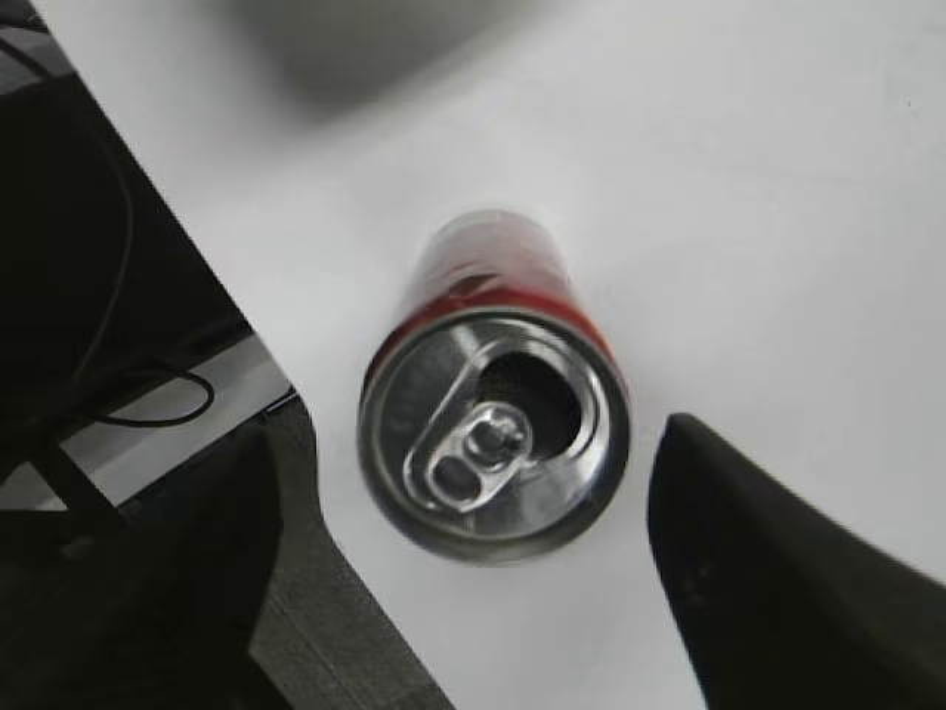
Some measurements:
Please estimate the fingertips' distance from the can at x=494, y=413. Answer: 2 centimeters.
